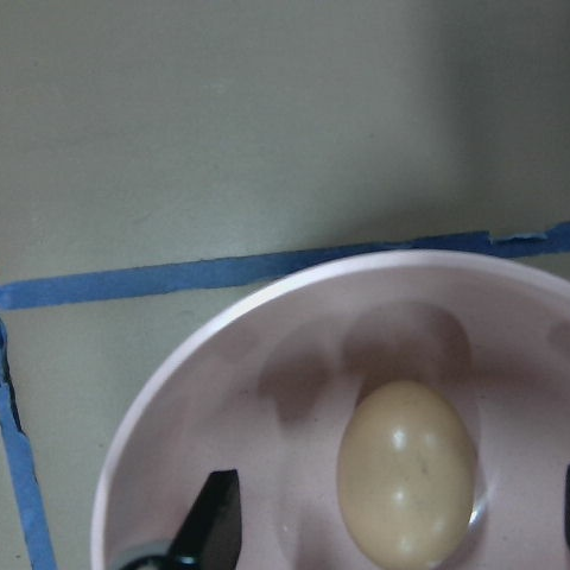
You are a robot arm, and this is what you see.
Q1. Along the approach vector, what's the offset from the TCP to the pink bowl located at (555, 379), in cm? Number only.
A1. 0.6

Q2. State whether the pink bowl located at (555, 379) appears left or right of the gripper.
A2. right

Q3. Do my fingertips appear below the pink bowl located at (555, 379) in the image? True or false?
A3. True

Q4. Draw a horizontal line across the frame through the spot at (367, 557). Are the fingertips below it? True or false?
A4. False

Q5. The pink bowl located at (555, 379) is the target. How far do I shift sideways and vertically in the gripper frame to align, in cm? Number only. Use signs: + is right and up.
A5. (4.7, 3.0)

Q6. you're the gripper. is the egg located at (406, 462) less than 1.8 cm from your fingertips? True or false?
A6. True

